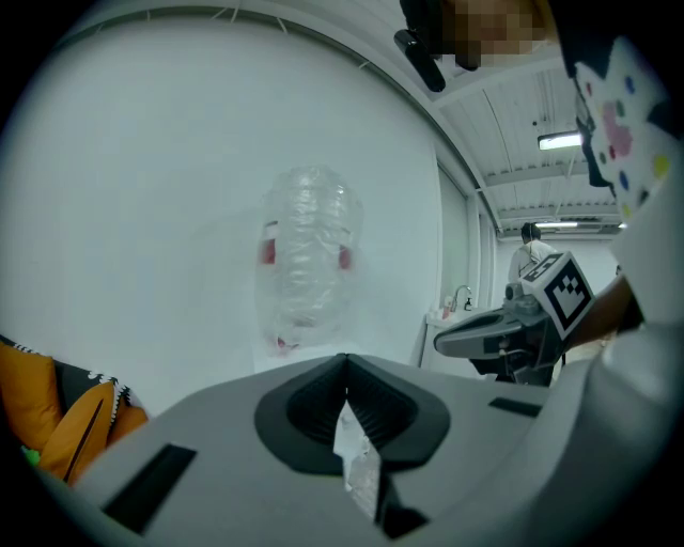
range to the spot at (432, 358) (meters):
1.04
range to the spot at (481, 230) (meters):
2.57
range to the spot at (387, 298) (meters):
0.85
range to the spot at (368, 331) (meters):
0.78
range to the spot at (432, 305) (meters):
1.16
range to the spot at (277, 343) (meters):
0.35
